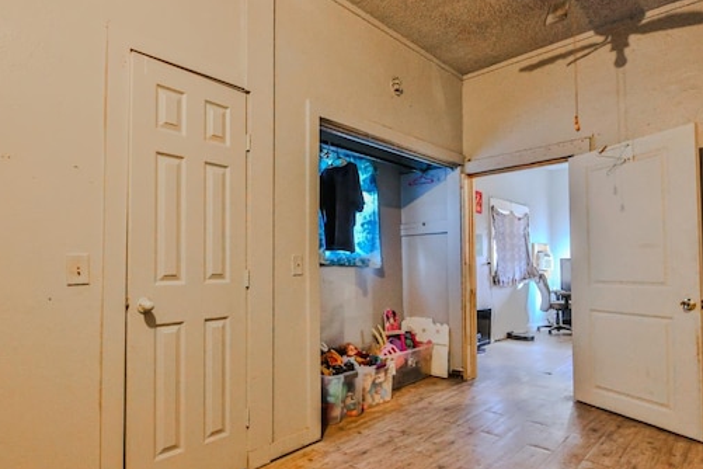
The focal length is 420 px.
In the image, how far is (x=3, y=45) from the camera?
1.60 metres

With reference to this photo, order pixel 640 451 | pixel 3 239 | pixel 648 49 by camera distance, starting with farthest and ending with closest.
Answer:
pixel 648 49
pixel 640 451
pixel 3 239

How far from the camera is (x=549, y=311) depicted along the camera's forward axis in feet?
24.0

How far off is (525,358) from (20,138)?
4.99m

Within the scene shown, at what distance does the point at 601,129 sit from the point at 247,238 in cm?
289

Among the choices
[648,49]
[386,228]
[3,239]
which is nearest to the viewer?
[3,239]

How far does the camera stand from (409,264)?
4385mm

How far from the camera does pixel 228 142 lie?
2.22 meters

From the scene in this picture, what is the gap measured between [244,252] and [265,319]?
403 mm

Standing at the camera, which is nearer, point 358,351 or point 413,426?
point 413,426

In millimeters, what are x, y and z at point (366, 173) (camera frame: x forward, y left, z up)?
(3944, -144, 567)

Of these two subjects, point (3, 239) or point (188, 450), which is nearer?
point (3, 239)

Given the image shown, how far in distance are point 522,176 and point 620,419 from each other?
15.3 feet

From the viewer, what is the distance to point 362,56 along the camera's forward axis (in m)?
3.10

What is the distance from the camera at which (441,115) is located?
388 centimetres

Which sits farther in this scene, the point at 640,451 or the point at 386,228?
the point at 386,228

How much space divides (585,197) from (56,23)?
3.49 m

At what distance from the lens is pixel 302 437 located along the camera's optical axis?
2467 mm

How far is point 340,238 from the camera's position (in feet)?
11.2

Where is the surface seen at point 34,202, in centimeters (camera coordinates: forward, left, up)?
(163, 125, 12)

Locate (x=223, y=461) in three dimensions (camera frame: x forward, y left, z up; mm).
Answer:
(2088, 656, -1165)

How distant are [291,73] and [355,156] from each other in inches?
54.5

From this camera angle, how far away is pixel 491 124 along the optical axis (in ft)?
13.0
